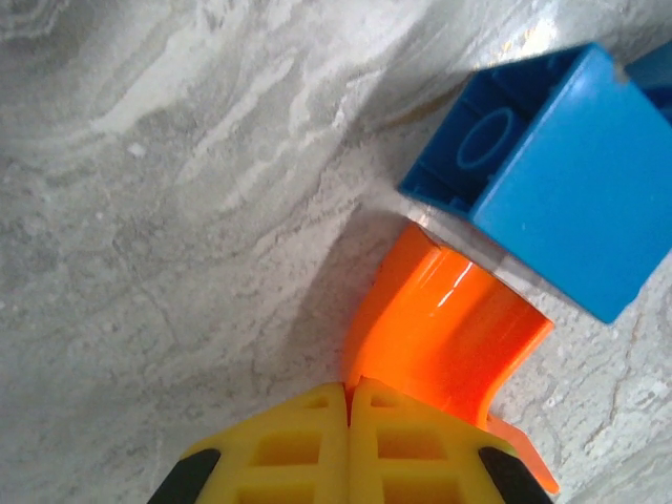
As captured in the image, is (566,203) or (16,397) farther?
(16,397)

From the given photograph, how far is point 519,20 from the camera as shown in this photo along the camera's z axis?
0.087 metres

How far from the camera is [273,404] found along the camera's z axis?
0.329 ft

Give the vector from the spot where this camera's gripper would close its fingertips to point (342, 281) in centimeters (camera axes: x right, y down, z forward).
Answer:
(-0.1, -2.8, 0.2)

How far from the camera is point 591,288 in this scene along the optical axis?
0.072 metres

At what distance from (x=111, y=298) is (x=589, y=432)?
0.141m

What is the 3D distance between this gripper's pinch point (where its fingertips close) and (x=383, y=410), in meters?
0.019

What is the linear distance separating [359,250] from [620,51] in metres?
0.076

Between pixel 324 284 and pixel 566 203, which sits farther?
pixel 324 284

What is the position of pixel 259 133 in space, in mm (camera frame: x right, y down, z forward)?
(-16, -24, 82)

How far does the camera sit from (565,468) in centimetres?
13.1

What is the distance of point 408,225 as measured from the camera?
94 mm

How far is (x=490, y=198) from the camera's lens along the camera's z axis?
0.206 feet

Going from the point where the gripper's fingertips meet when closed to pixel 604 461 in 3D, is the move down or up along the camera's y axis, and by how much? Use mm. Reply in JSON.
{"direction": "down", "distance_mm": 34}

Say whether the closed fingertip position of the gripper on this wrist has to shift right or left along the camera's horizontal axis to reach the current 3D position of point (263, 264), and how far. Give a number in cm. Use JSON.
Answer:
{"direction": "left", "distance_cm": 1.8}

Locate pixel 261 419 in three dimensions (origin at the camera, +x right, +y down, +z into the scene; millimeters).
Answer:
(-14, 30, 73)

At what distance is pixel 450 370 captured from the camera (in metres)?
0.094

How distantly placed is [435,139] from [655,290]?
0.084 m

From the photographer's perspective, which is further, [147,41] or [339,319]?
[339,319]

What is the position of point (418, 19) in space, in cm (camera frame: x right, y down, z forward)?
(1.6, -4.7, 8.2)

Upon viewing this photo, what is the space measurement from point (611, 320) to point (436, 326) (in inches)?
1.30

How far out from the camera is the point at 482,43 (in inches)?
3.40

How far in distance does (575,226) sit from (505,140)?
18 millimetres

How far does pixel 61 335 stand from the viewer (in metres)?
0.084

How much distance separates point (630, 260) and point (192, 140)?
0.272 feet
